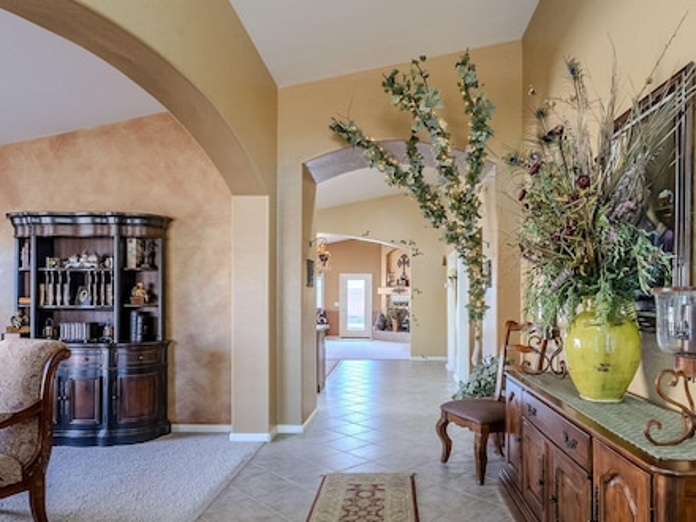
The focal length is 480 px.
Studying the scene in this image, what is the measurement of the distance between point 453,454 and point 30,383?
3111mm

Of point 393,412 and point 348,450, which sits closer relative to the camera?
point 348,450

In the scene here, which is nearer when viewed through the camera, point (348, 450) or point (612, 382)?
point (612, 382)

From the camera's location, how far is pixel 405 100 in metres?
4.34

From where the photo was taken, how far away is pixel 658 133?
81.5 inches

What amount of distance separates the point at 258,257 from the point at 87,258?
1771 mm

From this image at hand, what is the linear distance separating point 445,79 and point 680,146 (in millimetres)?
3262

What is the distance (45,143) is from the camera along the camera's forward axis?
17.5 ft

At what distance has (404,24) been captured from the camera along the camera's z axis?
4201 mm

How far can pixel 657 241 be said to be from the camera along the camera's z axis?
2045 millimetres

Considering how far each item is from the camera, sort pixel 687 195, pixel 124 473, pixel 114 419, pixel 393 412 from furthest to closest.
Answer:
pixel 393 412 → pixel 114 419 → pixel 124 473 → pixel 687 195

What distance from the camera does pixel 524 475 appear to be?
2660 mm

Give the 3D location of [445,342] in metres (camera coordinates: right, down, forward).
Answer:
(2.14, 1.78, 10.31)

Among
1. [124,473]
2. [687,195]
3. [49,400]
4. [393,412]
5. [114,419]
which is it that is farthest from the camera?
[393,412]

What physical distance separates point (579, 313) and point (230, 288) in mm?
3742

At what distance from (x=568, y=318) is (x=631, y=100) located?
1.20 metres

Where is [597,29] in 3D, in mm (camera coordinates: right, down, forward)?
(1562, -1446, 2965)

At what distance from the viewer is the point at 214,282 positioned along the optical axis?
5111 millimetres

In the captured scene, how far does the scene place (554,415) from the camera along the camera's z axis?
2.13 meters

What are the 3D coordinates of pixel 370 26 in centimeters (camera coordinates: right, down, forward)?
(21, -196, 418)

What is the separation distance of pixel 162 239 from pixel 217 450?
215 cm

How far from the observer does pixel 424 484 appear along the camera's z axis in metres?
3.41

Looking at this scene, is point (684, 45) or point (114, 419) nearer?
point (684, 45)
